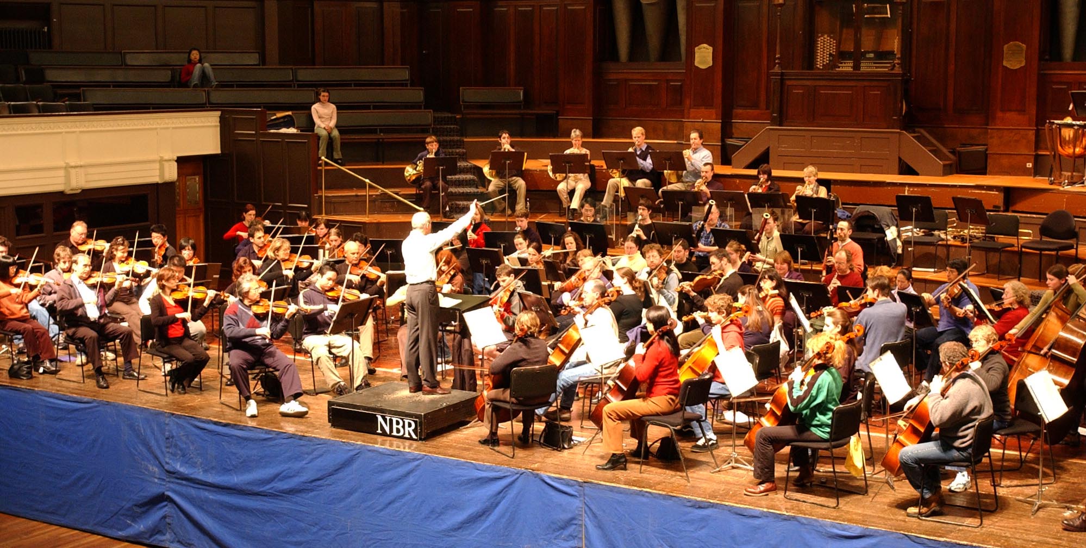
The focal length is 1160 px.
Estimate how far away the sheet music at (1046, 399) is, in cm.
717.6
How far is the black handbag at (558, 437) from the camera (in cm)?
855.5
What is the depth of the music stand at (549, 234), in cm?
1264.1
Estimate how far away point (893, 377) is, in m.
7.438
